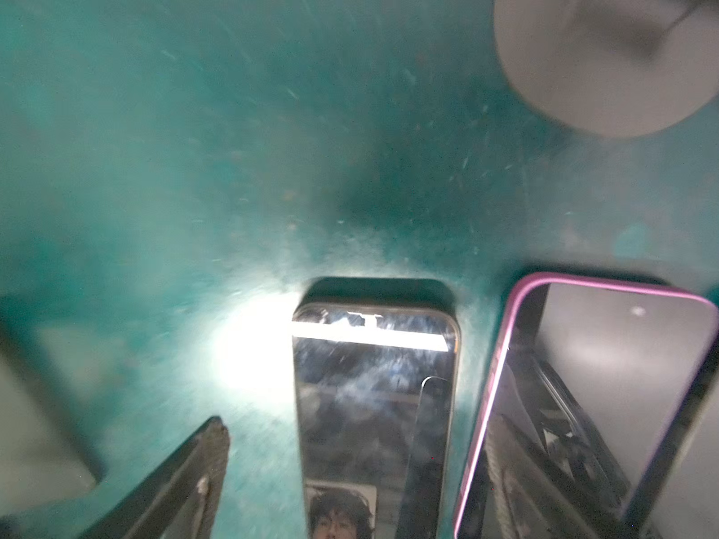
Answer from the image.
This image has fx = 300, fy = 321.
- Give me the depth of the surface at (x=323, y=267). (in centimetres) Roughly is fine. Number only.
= 13
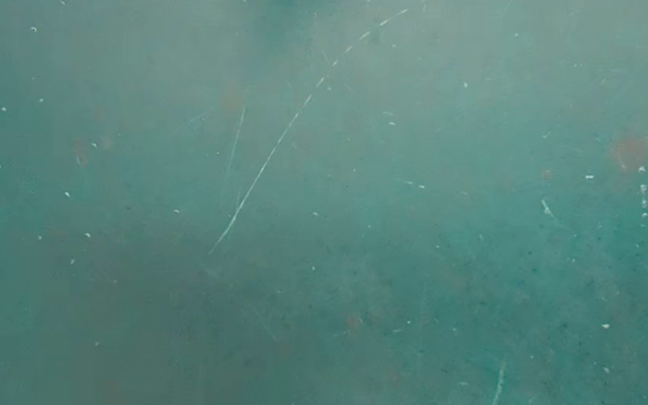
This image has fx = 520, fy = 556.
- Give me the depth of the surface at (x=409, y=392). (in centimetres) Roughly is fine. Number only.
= 18
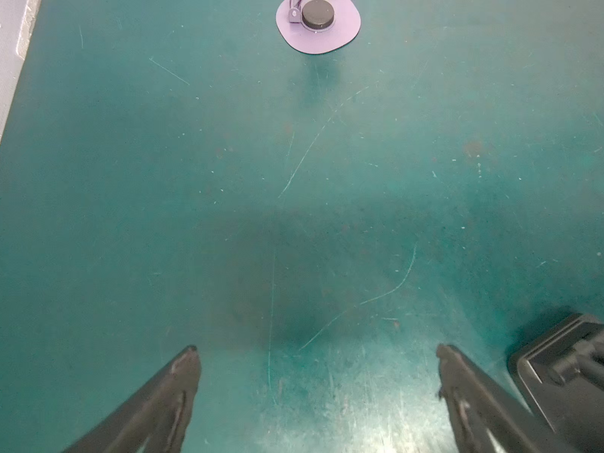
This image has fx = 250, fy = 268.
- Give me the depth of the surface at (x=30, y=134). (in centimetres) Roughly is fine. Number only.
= 24
